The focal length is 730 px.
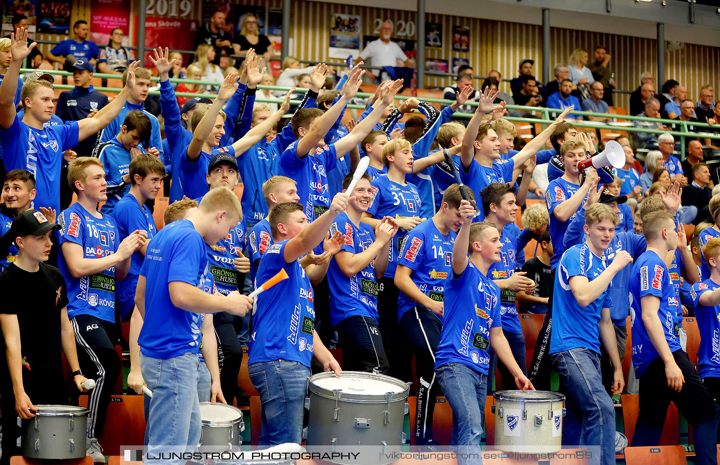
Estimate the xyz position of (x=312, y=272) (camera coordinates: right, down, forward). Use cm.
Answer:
(-33, 28, 495)

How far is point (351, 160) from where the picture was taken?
698 centimetres

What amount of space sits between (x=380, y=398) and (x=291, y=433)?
552mm

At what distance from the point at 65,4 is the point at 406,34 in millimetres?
6918

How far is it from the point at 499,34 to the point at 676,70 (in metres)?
4.67

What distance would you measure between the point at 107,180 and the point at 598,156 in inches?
165

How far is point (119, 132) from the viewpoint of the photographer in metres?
6.81

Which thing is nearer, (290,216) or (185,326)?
(185,326)

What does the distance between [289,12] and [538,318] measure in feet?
27.3

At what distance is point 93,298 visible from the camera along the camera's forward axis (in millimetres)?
4824

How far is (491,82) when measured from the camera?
11.2 m

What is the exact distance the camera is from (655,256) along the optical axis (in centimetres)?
530

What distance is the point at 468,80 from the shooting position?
11070 mm

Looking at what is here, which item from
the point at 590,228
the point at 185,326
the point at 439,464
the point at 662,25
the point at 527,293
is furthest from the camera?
the point at 662,25

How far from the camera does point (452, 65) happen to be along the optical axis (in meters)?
16.3

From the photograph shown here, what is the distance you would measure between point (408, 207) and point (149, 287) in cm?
300

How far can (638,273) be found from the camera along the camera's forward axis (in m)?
5.27

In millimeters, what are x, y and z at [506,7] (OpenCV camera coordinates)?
(3060, -4705, 15188)

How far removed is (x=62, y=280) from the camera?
449cm

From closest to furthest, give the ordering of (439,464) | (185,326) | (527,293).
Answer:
(185,326), (439,464), (527,293)

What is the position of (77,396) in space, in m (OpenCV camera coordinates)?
(-1.87, 1.09, 4.82)

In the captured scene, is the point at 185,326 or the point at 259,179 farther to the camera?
the point at 259,179

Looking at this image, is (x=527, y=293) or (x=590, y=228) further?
(x=527, y=293)
